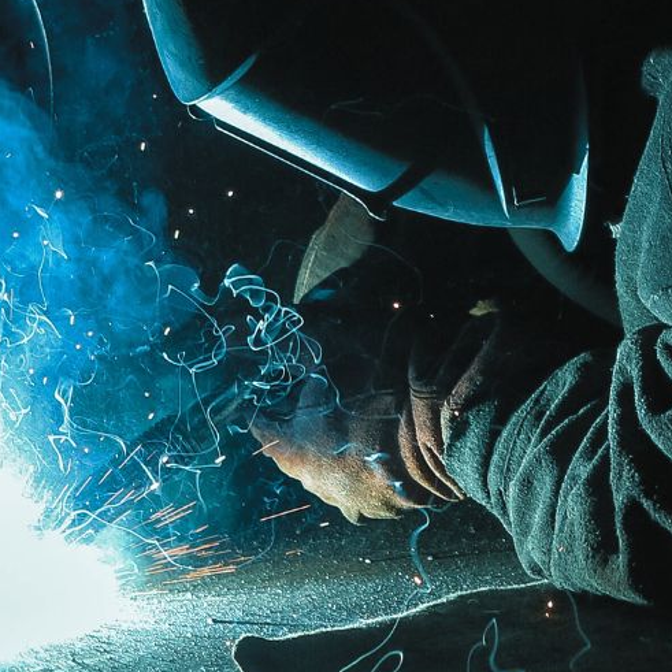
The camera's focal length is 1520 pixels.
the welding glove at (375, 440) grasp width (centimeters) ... 11
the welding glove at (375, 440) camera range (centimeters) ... 81
